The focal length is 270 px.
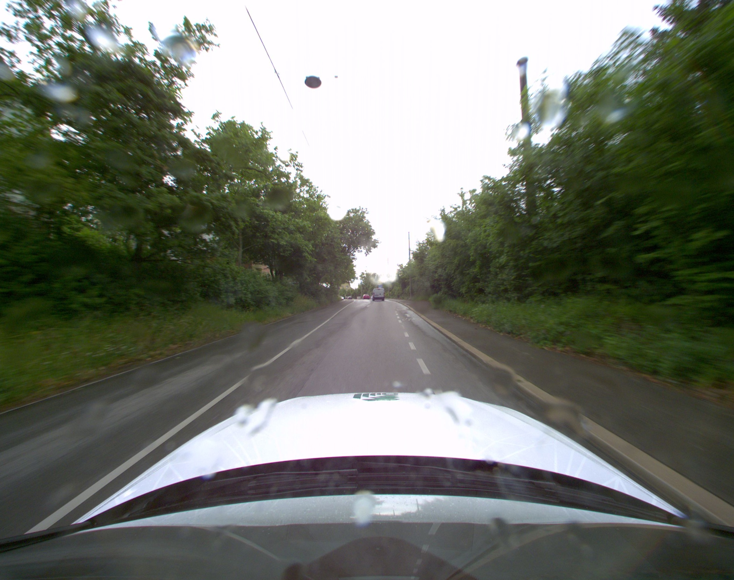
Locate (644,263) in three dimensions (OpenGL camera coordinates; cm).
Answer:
(554, 49, -559)

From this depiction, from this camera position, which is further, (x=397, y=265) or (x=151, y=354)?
(x=397, y=265)

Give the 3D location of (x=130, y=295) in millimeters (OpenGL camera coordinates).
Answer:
(-7221, -214, -8199)

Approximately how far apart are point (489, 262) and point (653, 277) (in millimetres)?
7051

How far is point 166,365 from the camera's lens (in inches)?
265

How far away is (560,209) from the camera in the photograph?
6.35 metres

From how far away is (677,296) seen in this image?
4.38 m

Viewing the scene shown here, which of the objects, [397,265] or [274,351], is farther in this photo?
[397,265]

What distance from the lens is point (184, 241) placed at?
27.7ft

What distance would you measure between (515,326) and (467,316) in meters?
4.86

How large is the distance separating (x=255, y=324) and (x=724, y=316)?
1513 cm

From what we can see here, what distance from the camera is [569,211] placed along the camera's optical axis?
20.2ft

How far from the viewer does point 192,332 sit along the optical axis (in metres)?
9.70

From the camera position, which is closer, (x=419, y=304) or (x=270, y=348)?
(x=270, y=348)

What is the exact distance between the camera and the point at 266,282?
19.9 m

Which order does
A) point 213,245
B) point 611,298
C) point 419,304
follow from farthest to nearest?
point 419,304 → point 213,245 → point 611,298

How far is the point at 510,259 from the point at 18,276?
42.4 feet

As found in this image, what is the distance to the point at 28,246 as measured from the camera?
21.4ft

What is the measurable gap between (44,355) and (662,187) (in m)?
11.6

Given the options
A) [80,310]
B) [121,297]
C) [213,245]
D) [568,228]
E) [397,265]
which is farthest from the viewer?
[397,265]

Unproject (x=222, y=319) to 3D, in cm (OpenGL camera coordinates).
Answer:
(-653, -136, -1201)

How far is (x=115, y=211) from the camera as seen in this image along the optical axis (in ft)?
21.8

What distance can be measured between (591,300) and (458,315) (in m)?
8.14
